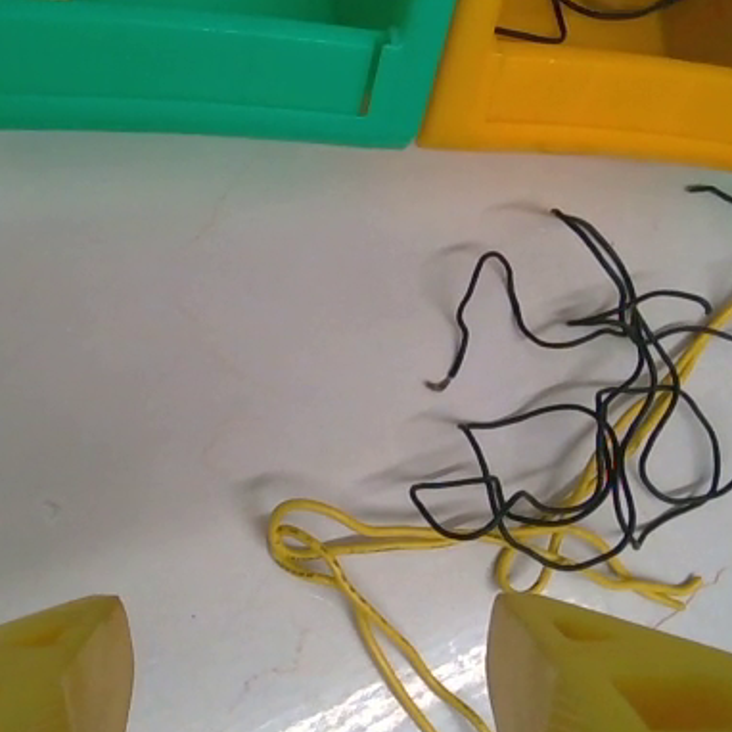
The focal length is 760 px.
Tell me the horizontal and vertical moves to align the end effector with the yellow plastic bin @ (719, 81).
11.4 cm to the right; 5.0 cm up
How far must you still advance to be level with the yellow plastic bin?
14.9 cm
